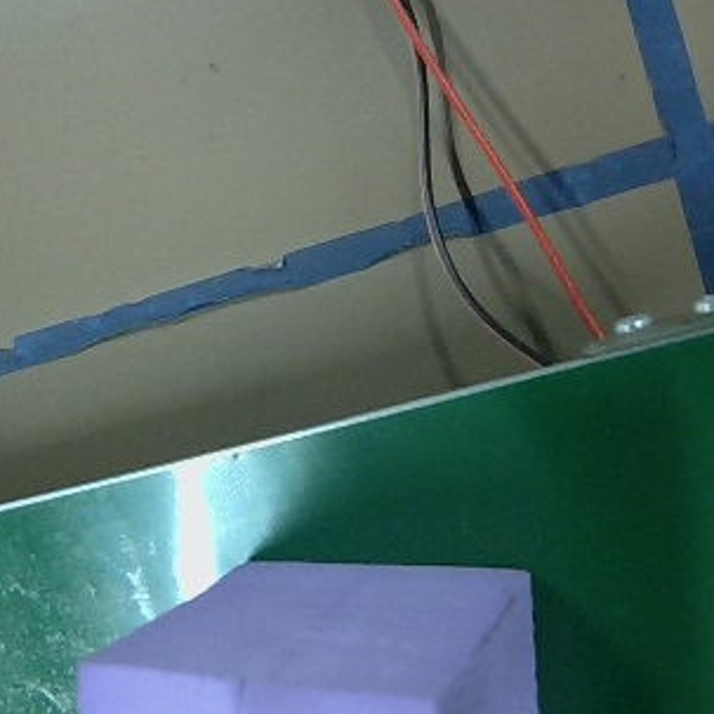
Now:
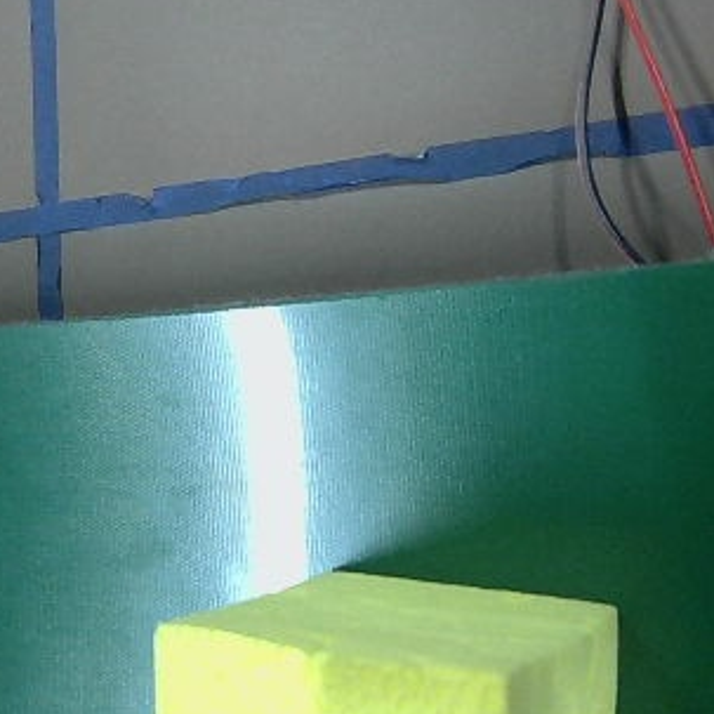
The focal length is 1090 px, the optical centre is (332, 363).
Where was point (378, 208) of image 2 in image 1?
[247, 322]
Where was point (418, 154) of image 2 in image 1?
[276, 263]
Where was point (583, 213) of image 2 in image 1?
[449, 297]
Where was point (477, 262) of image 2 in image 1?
[356, 360]
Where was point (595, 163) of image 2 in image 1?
[450, 246]
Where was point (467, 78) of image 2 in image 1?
[309, 181]
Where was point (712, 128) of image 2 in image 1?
[554, 195]
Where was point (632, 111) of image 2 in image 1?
[476, 191]
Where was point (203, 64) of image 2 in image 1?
[40, 205]
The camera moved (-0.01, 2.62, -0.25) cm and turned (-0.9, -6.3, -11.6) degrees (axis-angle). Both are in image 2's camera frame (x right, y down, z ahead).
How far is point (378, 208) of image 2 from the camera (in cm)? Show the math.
Same point in image 1: (247, 322)
Lens distortion: small
Without the rotation = (247, 322) rotated by (0.9, 6.3, 11.6) degrees = (378, 301)
Parallax in y = 301 − 208 = 93 px
Pixels from centre = 301 − 363 = -62 px
Depth = (focal length × move down − pixels from centre × move ahead) / parallax = (1090 × 2.62 − (-62) × (-0.25)) / 93 = (2855.8 − 15.5) / 93 = 2840.3 / 93 = 30.5 cm
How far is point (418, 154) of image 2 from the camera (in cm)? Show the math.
Same point in image 1: (276, 263)
Lens distortion: small
Without the rotation = (276, 263) rotated by (0.9, 6.3, 11.6) degrees = (418, 249)
Parallax in y = 249 − 154 = 95 px
Pixels from centre = 249 − 363 = -114 px
Depth = (focal length × move down − pixels from centre × move ahead) / parallax = (1090 × 2.62 − (-114) × (-0.25)) / 95 = (2855.8 − 28.5) / 95 = 2827.3 / 95 = 29.8 cm
